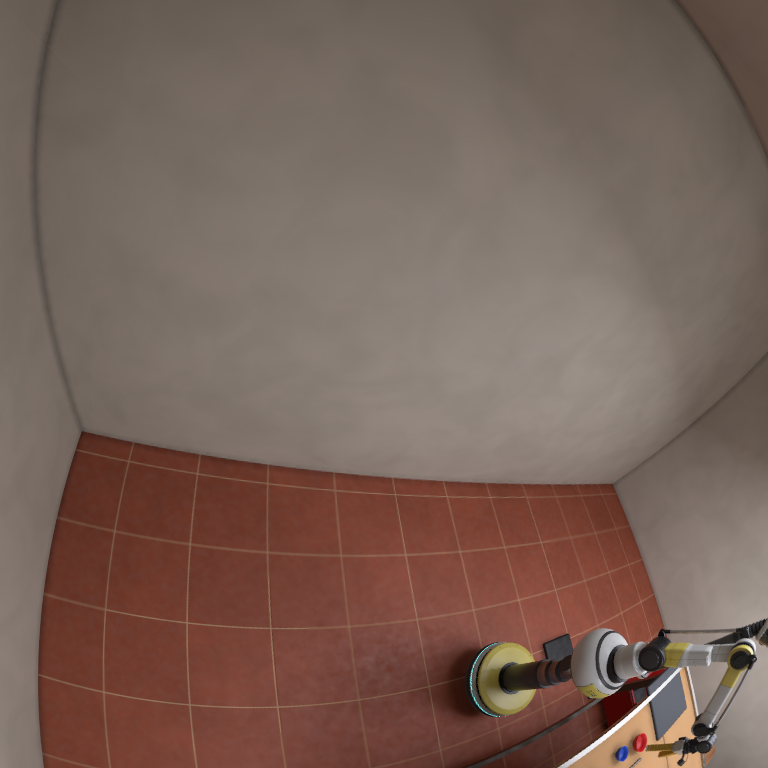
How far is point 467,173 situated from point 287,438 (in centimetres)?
155.0

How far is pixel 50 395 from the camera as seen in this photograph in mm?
1219

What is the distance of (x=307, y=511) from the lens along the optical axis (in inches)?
80.84

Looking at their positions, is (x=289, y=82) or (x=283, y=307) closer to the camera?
(x=289, y=82)

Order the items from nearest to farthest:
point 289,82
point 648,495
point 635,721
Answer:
point 289,82 < point 635,721 < point 648,495

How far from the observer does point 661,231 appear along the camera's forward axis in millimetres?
1209

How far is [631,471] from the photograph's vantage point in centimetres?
343.9

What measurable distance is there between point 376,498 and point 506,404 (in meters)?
1.009

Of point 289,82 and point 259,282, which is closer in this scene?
point 289,82

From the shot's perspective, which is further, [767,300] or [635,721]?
[767,300]

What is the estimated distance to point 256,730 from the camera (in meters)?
1.120

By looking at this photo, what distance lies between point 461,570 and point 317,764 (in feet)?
4.932

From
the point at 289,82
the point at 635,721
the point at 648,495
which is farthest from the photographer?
the point at 648,495

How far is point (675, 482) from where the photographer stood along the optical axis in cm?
290.7

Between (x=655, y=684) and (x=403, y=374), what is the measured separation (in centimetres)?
225.8

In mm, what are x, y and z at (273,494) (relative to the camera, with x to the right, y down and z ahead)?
(-640, 640, 2029)

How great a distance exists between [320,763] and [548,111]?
9.141 ft

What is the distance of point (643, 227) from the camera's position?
1.194 m

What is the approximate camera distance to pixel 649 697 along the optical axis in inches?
43.34

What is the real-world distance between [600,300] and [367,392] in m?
1.186

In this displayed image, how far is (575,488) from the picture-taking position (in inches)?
128.77

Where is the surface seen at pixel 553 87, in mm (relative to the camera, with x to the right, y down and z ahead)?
(511, -894, 789)

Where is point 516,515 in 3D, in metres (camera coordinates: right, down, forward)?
(1.057, 1.049, 2.718)
